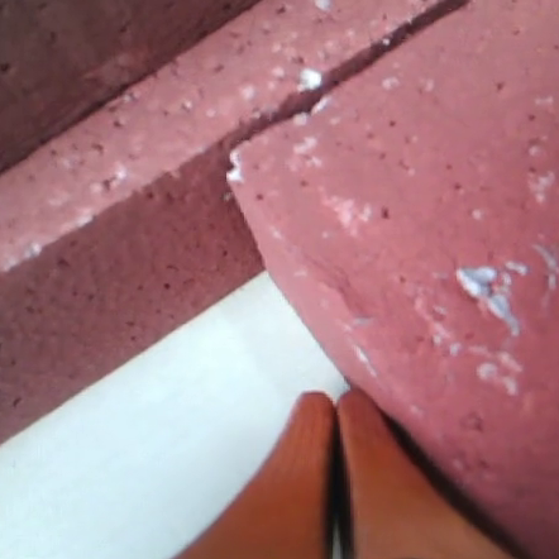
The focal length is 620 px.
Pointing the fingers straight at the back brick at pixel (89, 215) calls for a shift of 0.040 metres to the left and 0.045 metres up.
